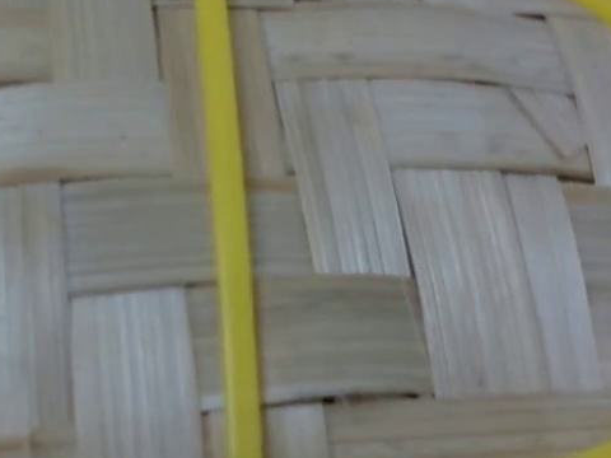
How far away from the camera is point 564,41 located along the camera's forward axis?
136mm

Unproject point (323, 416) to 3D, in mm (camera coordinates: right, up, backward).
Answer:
(2, -18, -110)

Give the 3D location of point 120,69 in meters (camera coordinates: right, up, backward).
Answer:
(-0.019, 0.017, -0.120)

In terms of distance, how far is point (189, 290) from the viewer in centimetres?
11.0

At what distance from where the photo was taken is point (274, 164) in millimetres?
118

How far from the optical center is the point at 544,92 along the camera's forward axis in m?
0.132

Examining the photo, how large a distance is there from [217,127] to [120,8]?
18 mm

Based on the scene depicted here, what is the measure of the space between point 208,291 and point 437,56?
4.0cm

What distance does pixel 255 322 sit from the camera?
0.362 ft

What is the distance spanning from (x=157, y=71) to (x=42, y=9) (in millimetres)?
14

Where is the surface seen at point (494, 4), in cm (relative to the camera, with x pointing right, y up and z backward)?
(2.1, 2.6, -13.6)

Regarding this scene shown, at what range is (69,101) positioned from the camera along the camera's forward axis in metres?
0.117

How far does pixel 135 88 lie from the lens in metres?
0.119

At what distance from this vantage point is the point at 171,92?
0.119 metres

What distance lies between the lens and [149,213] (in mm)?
113
